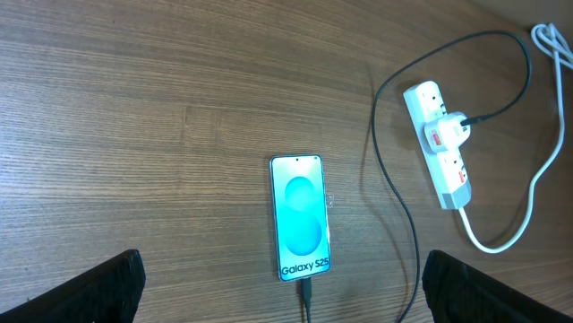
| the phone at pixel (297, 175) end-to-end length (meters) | 0.145 |
